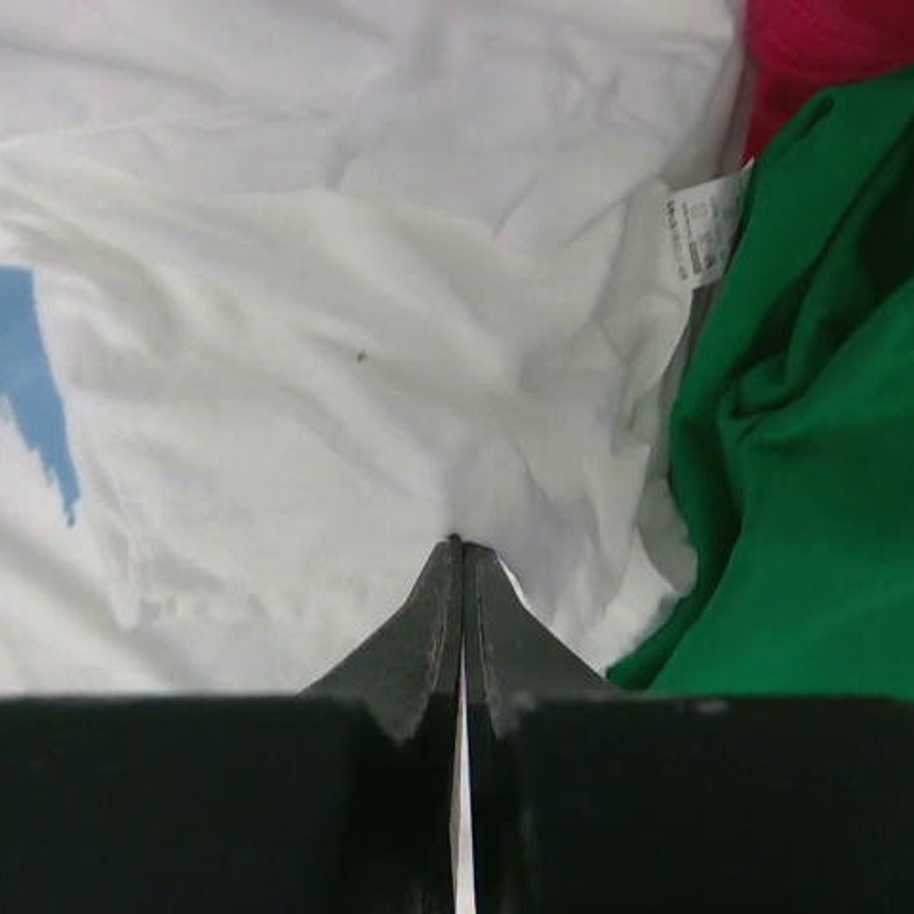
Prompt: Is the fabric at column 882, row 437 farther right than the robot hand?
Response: yes

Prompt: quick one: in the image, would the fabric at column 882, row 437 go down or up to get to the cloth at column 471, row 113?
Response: up

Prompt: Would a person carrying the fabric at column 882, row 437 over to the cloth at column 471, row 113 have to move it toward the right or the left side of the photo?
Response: left

